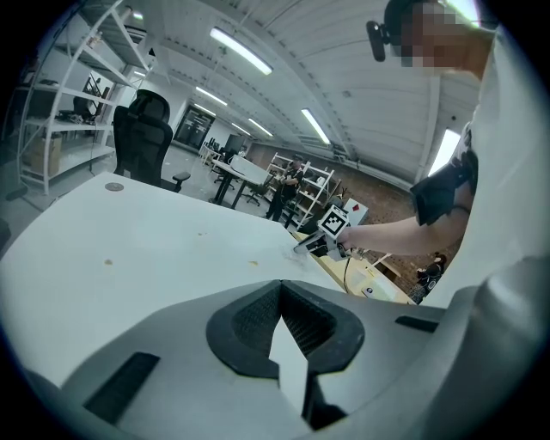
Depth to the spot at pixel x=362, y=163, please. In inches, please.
136.6 inches or so.

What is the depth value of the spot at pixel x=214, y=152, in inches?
Approximately 195.4 inches.

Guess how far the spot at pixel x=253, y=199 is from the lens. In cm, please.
Roughly 405.7 centimetres from the viewpoint.

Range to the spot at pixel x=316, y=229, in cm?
The camera is 167.0 centimetres from the spot at pixel x=316, y=229.

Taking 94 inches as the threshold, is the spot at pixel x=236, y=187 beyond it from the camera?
yes

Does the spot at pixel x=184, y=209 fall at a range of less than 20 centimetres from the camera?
no

